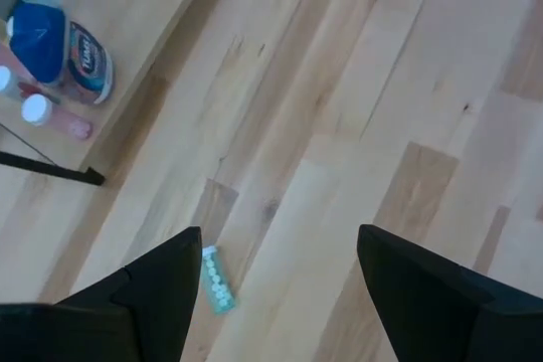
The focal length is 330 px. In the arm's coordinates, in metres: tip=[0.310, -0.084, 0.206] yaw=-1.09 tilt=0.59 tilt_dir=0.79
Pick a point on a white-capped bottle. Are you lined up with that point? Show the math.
White-capped bottle: pixel (41, 114)
Spot straight below the gripper: (305, 249)
Gap right in the image ~ -0.223 m
Gap up in the image ~ 0.116 m
Image right, in the arm's axes = (cos(yaw), sin(yaw)) = (cos(-1.09), sin(-1.09)) = (0.462, -0.887)
Image up, in the arm's axes = (-sin(yaw), cos(yaw)) = (0.887, 0.462)
Move = gap right * image right + gap up * image up = -0.223 * (0.462, -0.887) + 0.116 * (0.887, 0.462) = (0.000, 0.251) m
Goal = tip + move = (0.310, -0.084) + (0.000, 0.251) = (0.310, 0.167) m
Distance to move = sqrt(0.000**2 + 0.251**2) = 0.251 m
Lined up (within 0.02 m)? 0.251 >= 0.02, so no
